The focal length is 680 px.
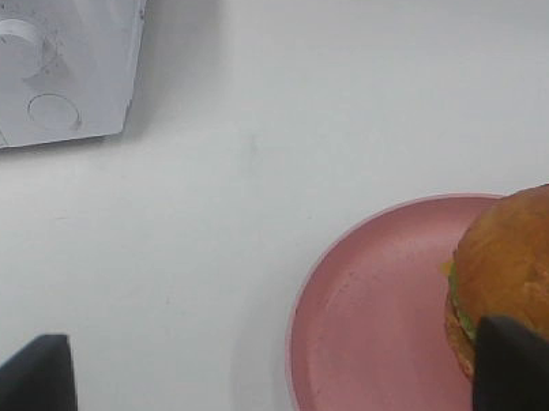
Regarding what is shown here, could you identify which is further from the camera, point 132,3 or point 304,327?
point 132,3

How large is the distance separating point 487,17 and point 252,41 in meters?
0.202

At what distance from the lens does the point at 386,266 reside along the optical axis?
1.381ft

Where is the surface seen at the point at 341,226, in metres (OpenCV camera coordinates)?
(0.044, 0.014, 0.448)

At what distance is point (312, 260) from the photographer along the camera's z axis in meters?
0.433

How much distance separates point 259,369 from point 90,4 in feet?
0.898

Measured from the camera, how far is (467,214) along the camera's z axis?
421 mm

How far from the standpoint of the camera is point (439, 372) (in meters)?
0.372

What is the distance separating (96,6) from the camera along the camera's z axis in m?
0.479

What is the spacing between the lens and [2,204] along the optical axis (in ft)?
1.632

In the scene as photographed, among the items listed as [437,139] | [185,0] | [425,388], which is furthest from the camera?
[185,0]

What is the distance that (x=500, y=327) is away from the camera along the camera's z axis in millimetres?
110

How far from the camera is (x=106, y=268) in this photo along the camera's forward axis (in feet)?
1.454

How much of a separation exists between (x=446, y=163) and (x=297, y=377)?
196mm

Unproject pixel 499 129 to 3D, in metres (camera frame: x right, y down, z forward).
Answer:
(0.162, -0.055, 0.496)

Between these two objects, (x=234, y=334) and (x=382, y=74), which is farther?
(x=382, y=74)

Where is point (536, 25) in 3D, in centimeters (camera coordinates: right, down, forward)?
(21.8, -15.1, 57.5)

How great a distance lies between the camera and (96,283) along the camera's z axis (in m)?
0.436

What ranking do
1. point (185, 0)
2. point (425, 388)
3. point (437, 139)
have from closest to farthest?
point (425, 388) → point (437, 139) → point (185, 0)

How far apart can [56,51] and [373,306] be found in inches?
10.77

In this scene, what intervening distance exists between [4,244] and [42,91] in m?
0.112

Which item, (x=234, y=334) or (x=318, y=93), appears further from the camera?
(x=318, y=93)

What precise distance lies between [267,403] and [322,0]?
39.1 cm
